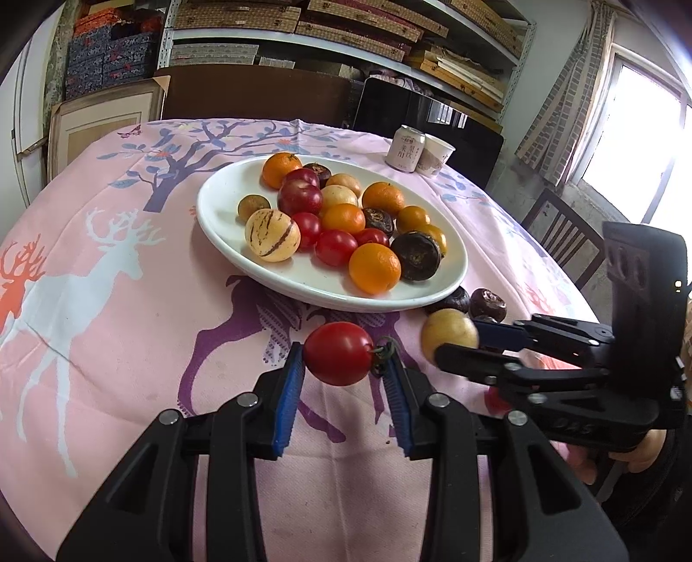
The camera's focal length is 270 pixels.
If the red cherry tomato at (308, 223) should be pushed toward the paper cup, do the fingers go on its left or right side in the camera image? left
To move the white plate at (229, 186) away from the middle of the image, do I slide it left or right? left
In a re-render with exponential distance fog, which would show weaker contrast, the paper cup or the red cherry tomato at (308, 223)? the paper cup
After rotating the image 180 degrees, is the red cherry tomato at (308, 223) on the left or right of the paper cup? right
Working up from the photo's lower edge, would the dark red tomato at (337, 352) be met sooner than the paper cup? yes
Suppose the wrist-camera picture is spun 180 degrees. Of the paper cup or the dark red tomato at (337, 352), which ends up closer to the image's top? the dark red tomato
